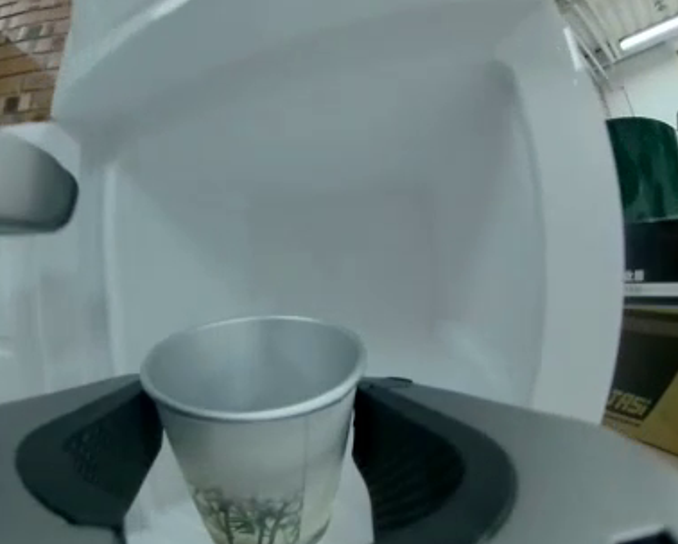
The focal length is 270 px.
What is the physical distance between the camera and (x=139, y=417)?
0.06 meters

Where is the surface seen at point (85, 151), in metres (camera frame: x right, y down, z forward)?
(-0.165, -0.080, 0.116)

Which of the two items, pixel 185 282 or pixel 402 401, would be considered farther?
pixel 185 282

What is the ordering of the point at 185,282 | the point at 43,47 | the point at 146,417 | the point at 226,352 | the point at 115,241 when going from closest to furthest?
the point at 146,417
the point at 226,352
the point at 115,241
the point at 185,282
the point at 43,47

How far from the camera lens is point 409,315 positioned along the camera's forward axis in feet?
0.93

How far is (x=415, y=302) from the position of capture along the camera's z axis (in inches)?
11.05

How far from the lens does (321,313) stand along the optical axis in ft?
0.94

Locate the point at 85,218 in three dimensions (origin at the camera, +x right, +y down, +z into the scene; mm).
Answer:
(-162, -33, 122)

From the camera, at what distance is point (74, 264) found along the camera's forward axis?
0.396 ft

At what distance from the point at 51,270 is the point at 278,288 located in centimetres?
20.8

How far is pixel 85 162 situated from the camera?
117 mm

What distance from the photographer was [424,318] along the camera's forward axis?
0.920 ft

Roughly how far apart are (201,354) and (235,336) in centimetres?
1.5

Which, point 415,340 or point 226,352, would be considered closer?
point 226,352

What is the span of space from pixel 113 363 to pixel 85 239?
92mm

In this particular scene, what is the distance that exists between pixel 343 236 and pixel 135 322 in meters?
0.21

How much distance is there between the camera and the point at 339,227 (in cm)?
27.6

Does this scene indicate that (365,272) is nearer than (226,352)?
No

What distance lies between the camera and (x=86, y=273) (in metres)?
0.13

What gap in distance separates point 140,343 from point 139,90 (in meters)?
0.18

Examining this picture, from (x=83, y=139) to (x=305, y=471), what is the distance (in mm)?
221

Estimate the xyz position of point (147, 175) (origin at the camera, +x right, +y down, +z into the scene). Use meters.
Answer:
(-0.130, -0.068, 0.148)

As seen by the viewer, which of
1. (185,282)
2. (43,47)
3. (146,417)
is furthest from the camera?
(43,47)
